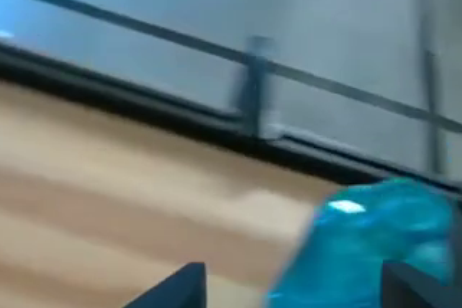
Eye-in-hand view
the teal vase near (361, 273) camera range	19.8 centimetres
required lateral move for the teal vase near (361, 273)	right
